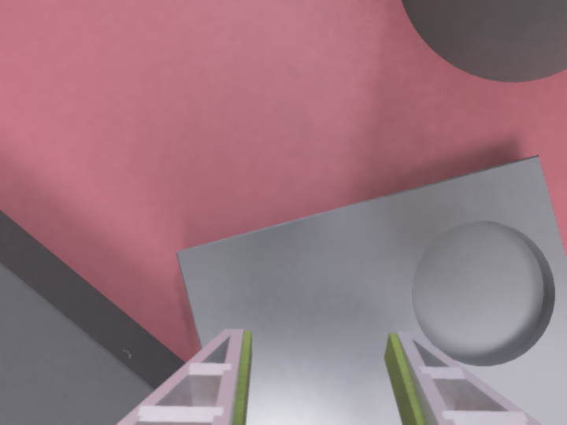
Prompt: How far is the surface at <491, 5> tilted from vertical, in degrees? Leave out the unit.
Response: 1

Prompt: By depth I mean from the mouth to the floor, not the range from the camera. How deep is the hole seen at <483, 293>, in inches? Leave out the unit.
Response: 0.2

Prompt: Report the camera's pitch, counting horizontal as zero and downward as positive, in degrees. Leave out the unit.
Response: 88

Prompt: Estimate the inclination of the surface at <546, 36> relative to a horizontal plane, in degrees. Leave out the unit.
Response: 89

